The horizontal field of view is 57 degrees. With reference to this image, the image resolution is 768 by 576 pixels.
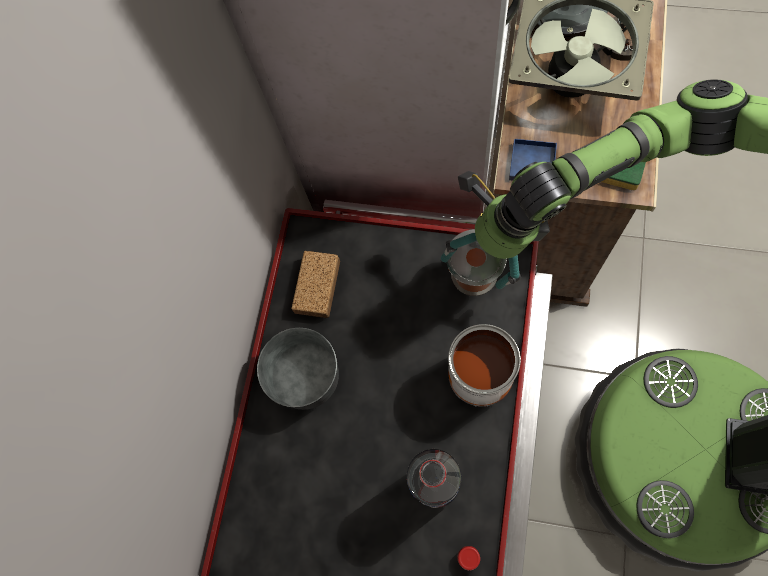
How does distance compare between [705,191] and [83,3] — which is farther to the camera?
[705,191]

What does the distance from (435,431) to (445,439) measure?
0.81 inches

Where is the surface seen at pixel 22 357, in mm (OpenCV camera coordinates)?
(-311, 60, 605)

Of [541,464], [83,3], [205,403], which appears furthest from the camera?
[541,464]

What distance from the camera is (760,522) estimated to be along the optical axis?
5.641 ft

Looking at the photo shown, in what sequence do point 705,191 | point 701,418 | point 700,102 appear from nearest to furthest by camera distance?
1. point 700,102
2. point 701,418
3. point 705,191

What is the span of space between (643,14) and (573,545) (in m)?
1.381

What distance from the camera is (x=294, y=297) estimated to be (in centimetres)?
121.0

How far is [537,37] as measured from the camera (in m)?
1.497

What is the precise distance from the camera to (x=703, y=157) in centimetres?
229.7

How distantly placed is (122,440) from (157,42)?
0.447 meters

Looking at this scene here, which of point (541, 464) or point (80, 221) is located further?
point (541, 464)

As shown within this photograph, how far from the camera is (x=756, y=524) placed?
1.711 metres

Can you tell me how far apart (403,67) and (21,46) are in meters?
0.547

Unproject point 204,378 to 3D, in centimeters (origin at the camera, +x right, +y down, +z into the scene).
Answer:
(-26.3, 13.3, 103.0)

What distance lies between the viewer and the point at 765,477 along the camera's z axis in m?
1.586

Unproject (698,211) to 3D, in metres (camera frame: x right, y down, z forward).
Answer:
(1.004, -0.244, 2.240)

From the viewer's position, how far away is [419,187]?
1333 mm

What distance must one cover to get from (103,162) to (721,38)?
93.84 inches

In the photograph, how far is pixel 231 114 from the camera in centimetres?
99.9

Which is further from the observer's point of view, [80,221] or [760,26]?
[760,26]

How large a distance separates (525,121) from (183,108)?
91.9cm

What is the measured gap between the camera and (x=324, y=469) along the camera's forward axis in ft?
3.746
